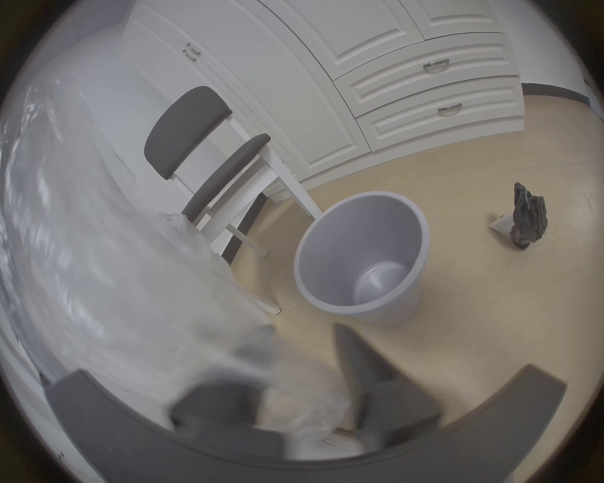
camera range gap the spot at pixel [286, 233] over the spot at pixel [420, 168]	33 cm
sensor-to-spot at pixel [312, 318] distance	48 cm
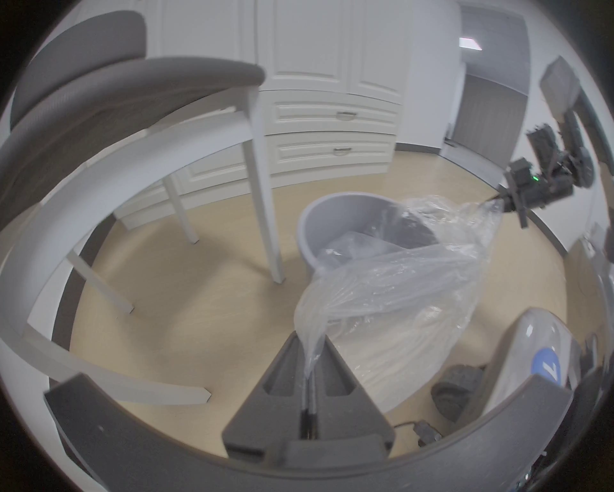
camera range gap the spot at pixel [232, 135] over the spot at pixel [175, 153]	5 cm
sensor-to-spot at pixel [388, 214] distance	29 cm
